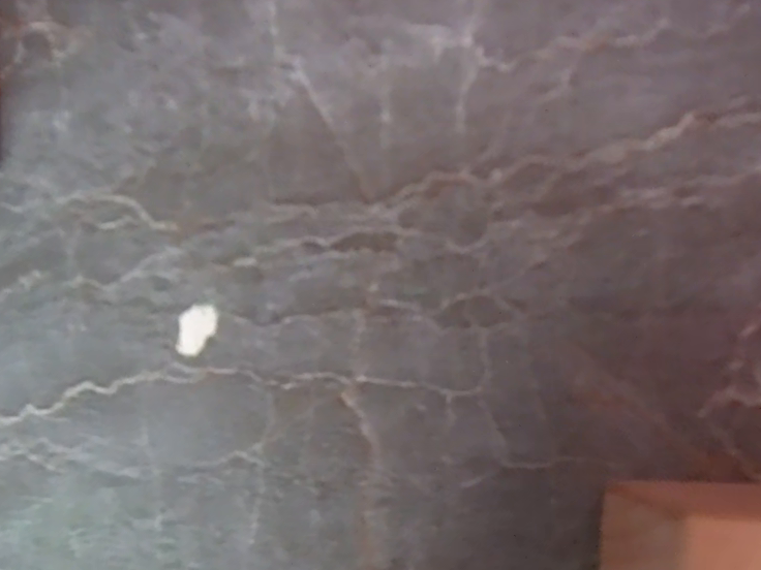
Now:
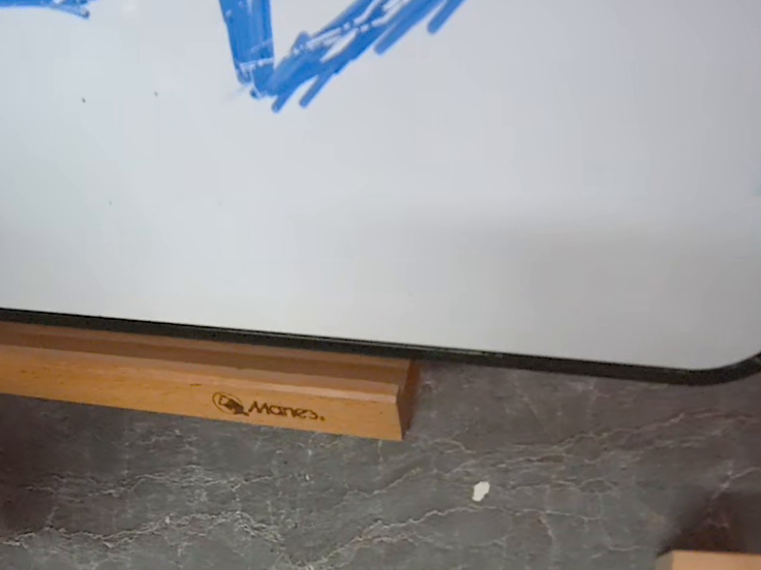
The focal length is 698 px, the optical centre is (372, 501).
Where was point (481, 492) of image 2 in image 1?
[197, 331]
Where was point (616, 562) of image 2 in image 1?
[517, 495]
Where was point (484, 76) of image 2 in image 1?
out of view
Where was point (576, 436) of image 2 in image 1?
[427, 179]
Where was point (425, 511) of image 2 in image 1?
[64, 385]
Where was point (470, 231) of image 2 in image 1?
out of view
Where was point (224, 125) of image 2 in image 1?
out of view
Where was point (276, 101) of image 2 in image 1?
out of view
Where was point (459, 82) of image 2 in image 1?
out of view
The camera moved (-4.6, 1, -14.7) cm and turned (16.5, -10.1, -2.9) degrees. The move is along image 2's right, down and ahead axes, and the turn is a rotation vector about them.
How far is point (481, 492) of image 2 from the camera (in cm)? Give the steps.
Match in image 1: (197, 331)
Lens distortion: small, but non-square pixels can throw off triangulation
Depth ≈ 25.4 cm
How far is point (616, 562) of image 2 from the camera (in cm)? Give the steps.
Match in image 1: (517, 495)
Lens distortion: small
Corrected for the turn = (517, 495) rotated by (-16.5, 10.1, 2.9) degrees = (657, 719)
Shift in y = 719 − 562 = 157 px
Pixels from centre = 719 − 501 = 218 px
Depth = (focal length × move down − pixels from centre × move ahead) ÷ shift = (698 × 1 − 218 × (-14.7)) ÷ 157 = (698 − (-3204.6)) ÷ 157 = 3902.6 ÷ 157 = 24.9 cm
